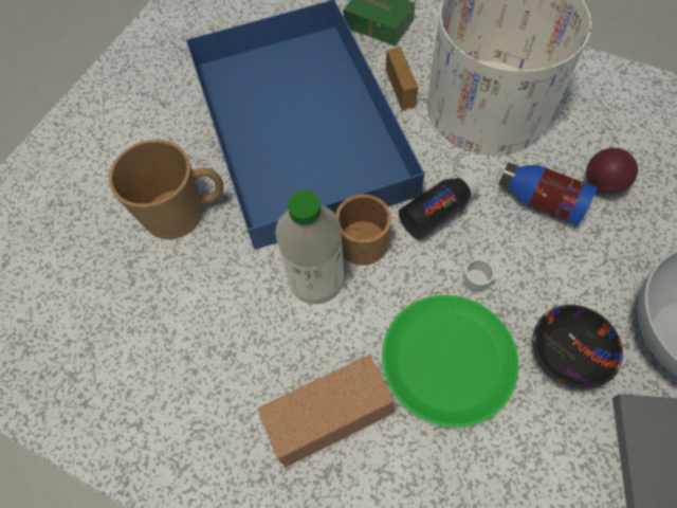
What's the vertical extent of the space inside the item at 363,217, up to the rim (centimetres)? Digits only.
5.5
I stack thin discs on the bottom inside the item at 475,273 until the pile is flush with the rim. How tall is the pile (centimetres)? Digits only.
2.1
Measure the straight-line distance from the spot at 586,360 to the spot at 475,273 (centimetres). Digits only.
14.7
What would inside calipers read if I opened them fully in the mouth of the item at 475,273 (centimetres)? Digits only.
2.8
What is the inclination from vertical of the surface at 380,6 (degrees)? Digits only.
90
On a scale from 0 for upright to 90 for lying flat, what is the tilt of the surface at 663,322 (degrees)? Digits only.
90
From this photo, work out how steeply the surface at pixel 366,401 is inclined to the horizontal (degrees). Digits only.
0
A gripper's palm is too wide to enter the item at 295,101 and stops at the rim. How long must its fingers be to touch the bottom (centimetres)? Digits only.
4.7
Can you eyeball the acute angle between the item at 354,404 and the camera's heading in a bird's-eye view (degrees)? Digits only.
68
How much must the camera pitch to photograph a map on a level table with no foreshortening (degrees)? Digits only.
27
